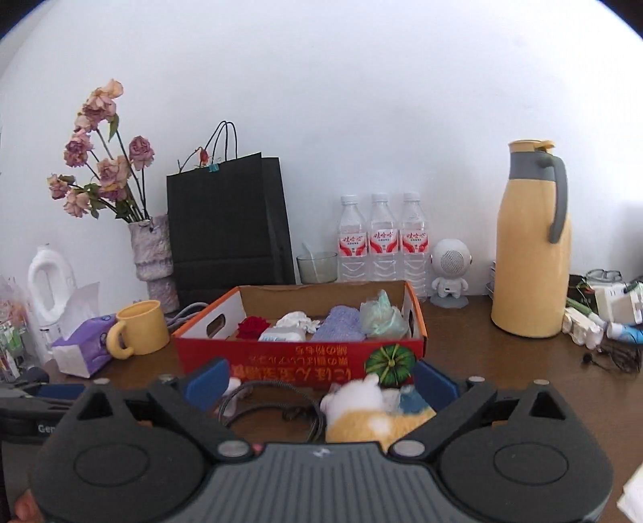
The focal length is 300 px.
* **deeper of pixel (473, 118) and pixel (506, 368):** pixel (473, 118)
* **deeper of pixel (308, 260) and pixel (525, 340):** pixel (308, 260)
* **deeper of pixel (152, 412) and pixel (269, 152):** pixel (269, 152)
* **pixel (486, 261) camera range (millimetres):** 586
